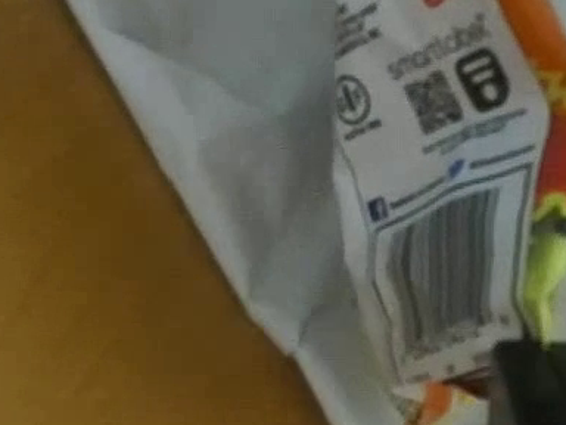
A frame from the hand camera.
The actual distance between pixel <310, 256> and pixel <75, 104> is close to 2.8 in.
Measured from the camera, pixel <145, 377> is 9.6 in away.
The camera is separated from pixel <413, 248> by 7.4 in.
